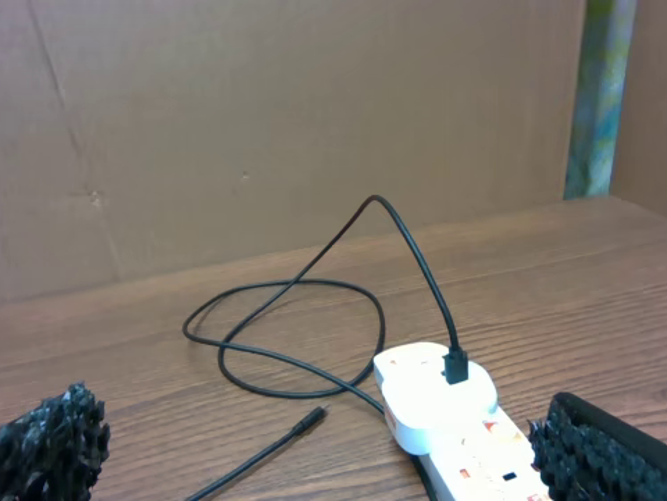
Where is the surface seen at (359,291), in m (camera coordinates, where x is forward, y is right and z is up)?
(0.504, 0.028, -0.046)

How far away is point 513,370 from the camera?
14.32 inches

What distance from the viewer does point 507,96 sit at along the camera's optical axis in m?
0.61

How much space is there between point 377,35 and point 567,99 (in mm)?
286

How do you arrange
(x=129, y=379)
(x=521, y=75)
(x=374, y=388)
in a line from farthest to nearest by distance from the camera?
1. (x=521, y=75)
2. (x=129, y=379)
3. (x=374, y=388)

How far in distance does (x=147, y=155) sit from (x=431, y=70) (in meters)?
0.37

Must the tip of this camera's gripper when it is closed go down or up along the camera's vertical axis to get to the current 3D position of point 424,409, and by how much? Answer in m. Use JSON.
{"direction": "down", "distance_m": 0.061}

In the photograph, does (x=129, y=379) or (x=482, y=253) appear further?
(x=482, y=253)

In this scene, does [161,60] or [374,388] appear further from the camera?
[161,60]

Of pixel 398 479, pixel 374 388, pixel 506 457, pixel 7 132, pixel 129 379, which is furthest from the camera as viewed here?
pixel 7 132

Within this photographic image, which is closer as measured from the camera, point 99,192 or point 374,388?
point 374,388

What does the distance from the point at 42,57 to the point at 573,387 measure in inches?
24.51

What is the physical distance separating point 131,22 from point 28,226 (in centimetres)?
28.2

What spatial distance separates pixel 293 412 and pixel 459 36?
0.49m

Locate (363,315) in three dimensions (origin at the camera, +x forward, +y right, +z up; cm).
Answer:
(46.3, 3.0, -6.6)

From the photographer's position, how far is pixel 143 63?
1.703 feet

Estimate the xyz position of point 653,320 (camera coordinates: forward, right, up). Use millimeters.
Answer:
(399, 283, -62)

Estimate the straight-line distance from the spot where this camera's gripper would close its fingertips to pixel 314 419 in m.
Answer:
0.26

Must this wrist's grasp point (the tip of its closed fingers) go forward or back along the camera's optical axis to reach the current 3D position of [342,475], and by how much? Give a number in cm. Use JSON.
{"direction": "forward", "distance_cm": 20.1}

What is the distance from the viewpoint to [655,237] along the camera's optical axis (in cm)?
53.8

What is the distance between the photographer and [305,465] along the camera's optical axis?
0.31m

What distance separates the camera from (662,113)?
577 millimetres

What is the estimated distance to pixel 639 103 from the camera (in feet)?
1.99

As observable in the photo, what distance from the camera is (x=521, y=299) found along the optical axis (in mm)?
453

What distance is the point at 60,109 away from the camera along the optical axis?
521 millimetres

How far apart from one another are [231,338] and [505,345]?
10.17 inches

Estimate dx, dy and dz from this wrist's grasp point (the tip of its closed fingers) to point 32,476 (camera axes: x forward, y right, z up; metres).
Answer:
(-0.024, -0.047, -0.002)
